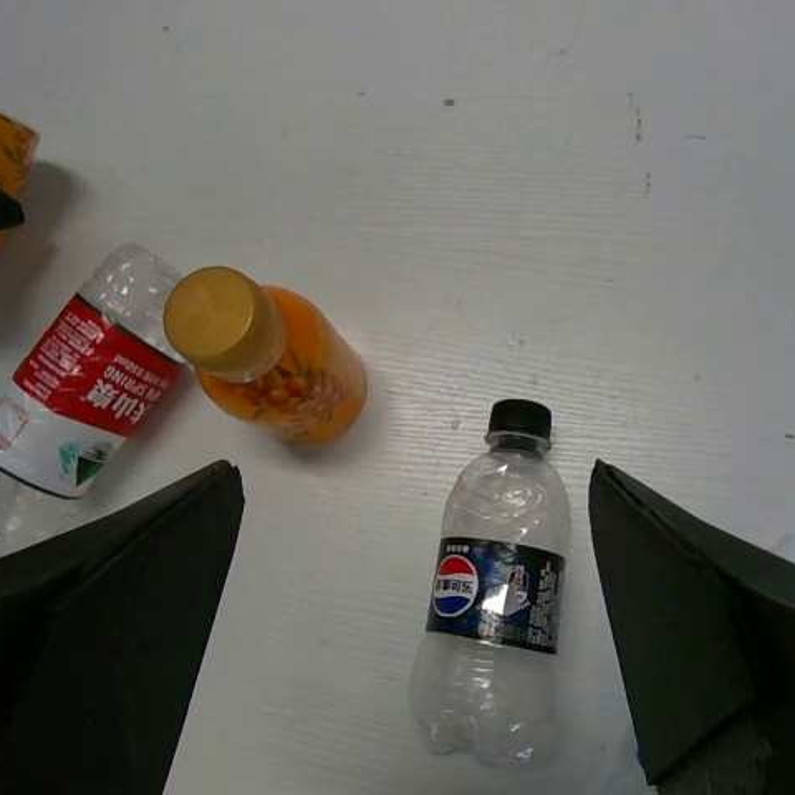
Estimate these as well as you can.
- Of the red label at (88, 371) and the orange bottle, which one is farther from the gripper's fingertips?
- the red label
- is the blue label at (497, 592) on the left or right of the robot's hand in this shot?
- right
- fingertips short of the blue label at (497, 592) after moving the gripper 7 centimetres forward?
- nope
- From the orange bottle, is the blue label at (497, 592) down or up in the frame?
- down
